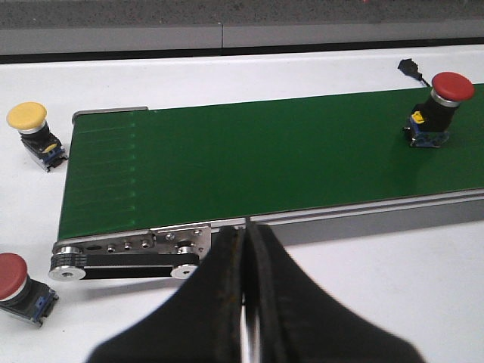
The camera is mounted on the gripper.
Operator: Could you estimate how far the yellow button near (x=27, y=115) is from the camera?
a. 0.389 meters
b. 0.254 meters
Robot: a.
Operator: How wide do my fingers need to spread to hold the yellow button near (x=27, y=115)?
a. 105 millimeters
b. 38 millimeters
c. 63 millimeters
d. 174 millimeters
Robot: b.
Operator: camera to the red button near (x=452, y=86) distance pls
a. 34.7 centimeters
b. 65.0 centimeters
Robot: a.
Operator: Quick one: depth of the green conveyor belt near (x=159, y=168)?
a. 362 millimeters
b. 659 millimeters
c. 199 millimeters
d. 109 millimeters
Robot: a.
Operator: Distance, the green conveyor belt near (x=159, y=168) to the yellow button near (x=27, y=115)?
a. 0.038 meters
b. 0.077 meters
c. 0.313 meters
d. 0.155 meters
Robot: d.
